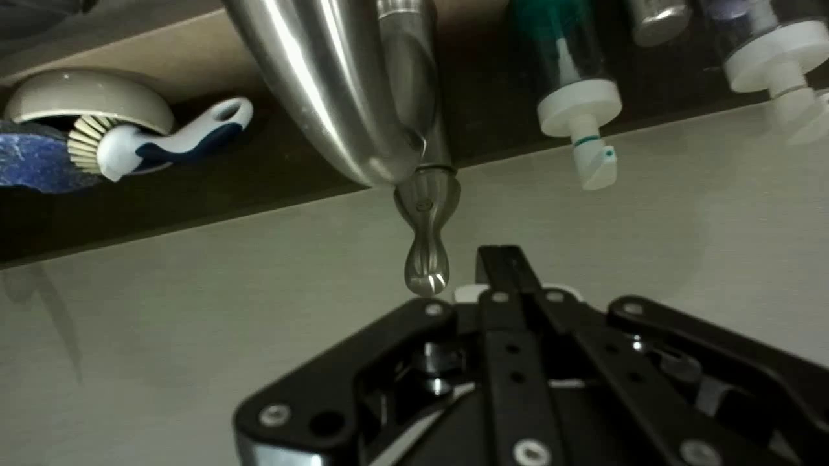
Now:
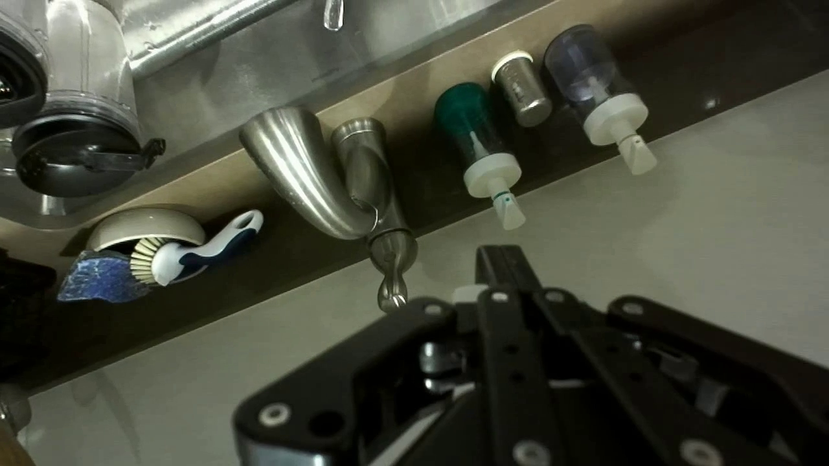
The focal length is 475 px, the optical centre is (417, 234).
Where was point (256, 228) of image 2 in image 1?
[243, 123]
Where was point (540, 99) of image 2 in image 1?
[677, 8]
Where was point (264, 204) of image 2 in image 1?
[258, 91]
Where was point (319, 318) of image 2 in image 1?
[312, 249]
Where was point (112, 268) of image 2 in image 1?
[41, 148]
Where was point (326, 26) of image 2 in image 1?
out of view
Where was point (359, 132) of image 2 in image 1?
[402, 11]
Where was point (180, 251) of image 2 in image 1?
[137, 138]
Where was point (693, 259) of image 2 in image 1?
[805, 261]
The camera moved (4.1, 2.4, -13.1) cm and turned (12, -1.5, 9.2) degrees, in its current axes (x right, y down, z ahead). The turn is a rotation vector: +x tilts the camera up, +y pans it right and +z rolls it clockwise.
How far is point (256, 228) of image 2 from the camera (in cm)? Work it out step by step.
Match in image 1: (243, 123)
Lens distortion: small
Corrected for the turn = (243, 123) rotated by (-12, 1.5, -9.2) degrees = (253, 252)
Disparity in y = 252 - 228 = 24 px
Pixels from centre = 252 - 234 = 18 px
Depth = (focal length * move down - pixels from centre * move ahead) / disparity = (475 * 2.4 - 18 * (-13.1)) / 24 = (1140 - (-235.8)) / 24 = 1375.8 / 24 = 57.3 cm
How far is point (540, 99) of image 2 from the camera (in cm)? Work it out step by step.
Match in image 1: (677, 8)
Lens distortion: small
Corrected for the turn = (677, 8) rotated by (-12, 1.5, -9.2) degrees = (642, 82)
Disparity in x = 642 - 540 = 102 px
Pixels from centre = 642 - 417 = 225 px
Depth = (focal length * move right - pixels from centre * move ahead) / disparity = (475 * 4.1 - 225 * (-13.1)) / 102 = (1947.5 - (-2947.5)) / 102 = 4895 / 102 = 48.0 cm
